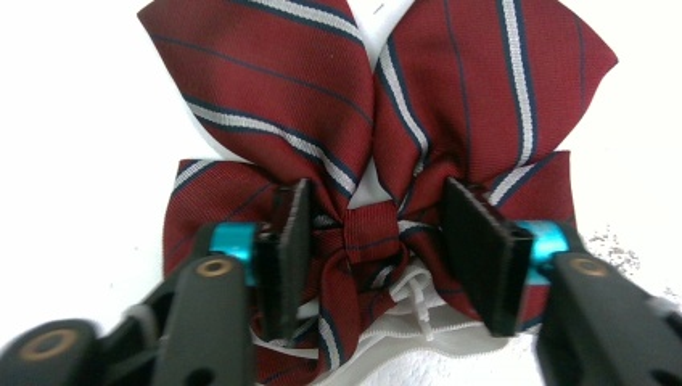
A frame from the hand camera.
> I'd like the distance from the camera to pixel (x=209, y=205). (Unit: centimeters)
9.5 cm.
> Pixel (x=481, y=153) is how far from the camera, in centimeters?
8.8 cm.
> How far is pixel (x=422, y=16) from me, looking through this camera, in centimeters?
9.0 cm.
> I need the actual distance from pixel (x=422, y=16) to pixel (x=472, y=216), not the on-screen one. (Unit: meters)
0.053 m.
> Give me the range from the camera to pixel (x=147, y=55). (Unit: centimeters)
11.7 cm.
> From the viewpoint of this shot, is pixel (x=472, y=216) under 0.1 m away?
Yes.
